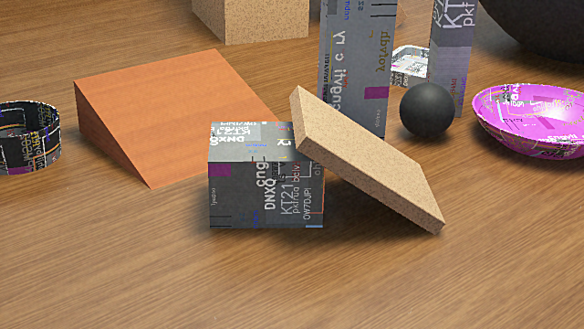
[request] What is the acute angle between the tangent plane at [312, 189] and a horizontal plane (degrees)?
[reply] 90
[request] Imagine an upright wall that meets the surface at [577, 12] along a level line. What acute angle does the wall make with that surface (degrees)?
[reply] 24
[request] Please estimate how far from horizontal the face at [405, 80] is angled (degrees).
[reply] 90
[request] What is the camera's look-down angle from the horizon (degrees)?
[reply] 28
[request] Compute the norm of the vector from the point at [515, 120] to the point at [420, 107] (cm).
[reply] 10.2
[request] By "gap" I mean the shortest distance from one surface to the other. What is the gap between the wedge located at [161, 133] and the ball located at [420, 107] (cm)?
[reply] 8.2
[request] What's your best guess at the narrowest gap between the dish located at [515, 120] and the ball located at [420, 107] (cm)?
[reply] 1.5
